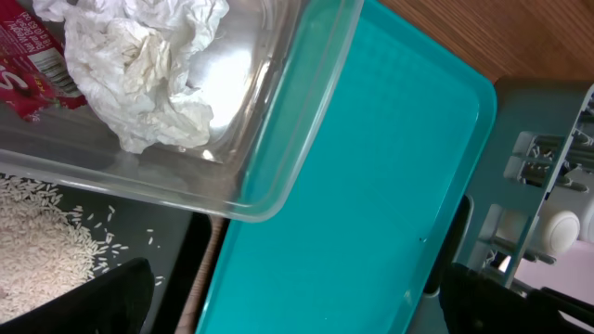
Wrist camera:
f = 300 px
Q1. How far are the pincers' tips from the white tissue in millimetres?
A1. 169 millimeters

